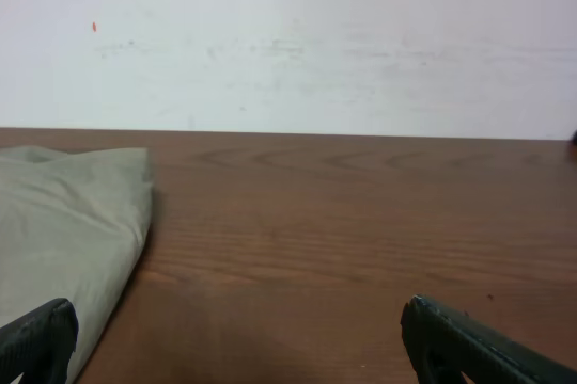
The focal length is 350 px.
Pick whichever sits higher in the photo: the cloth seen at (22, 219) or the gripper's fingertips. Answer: the cloth seen at (22, 219)
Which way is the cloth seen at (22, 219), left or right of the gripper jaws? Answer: left
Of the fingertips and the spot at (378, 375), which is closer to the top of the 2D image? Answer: the fingertips
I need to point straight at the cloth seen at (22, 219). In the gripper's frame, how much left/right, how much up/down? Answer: left by 7.3 inches, down by 3.1 inches
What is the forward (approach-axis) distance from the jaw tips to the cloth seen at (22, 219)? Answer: approx. 7.2 inches
